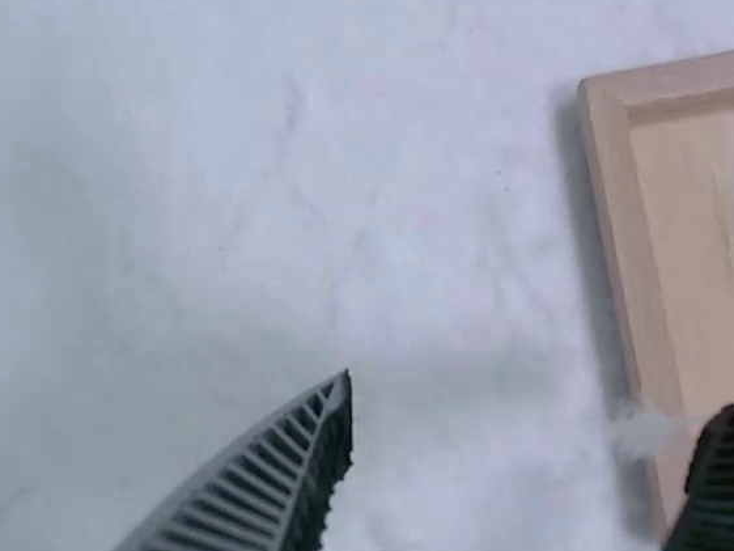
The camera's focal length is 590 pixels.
Input: i need the depth for the empty wooden tray at (616, 236)
Report lengths in centimeters. Number only.
Output: 13.9
Input: The surface at (643, 376) further away than the surface at (247, 296)? Return a boolean.
Output: false
Input: Compute the depth of the surface at (372, 333) in camera coordinates. Report lengths in centimeters. Number only.
Output: 15.2
Input: Need depth of the surface at (149, 255) from the camera. Report lengths in centimeters. Number only.
Output: 16.3
Input: how far is it the empty wooden tray at (616, 236) to the surface at (372, 333)
Report lengths in centimeters. Number only.
Output: 6.4
Input: depth from camera for the surface at (611, 463)
Report lengths in centimeters. Number only.
Output: 13.9
Input: At what distance from the camera does the surface at (589, 390) appear? Report lengths in centimeters. Number only.
Output: 14.2
